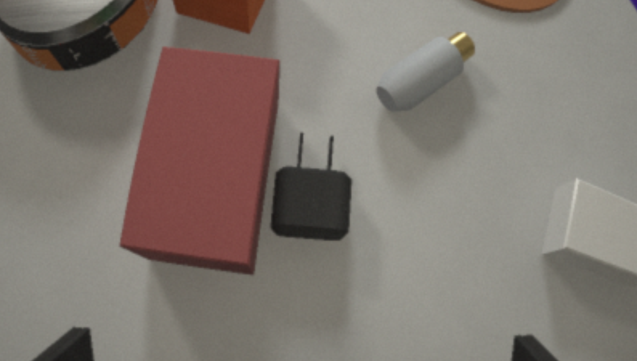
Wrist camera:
From where the picture was taken, the block located at (x=204, y=161) is about 0.180 m away.
The direct distance between the block located at (x=204, y=161) and the plug located at (x=312, y=201) works out to 0.048 m.
The vector from pixel (x=153, y=10) to pixel (x=302, y=339) has a length of 0.168 m.
Between the plug located at (x=312, y=201) and pixel (x=434, y=137), the one that lies farther from the camera is pixel (x=434, y=137).
A straight line from pixel (x=353, y=292) to pixel (x=414, y=194) would be 0.051 m long.
The distance between the lens and pixel (x=302, y=339) is 0.211 m.
The distance separating pixel (x=5, y=32) and pixel (x=434, y=137) is roughly 0.204 m.
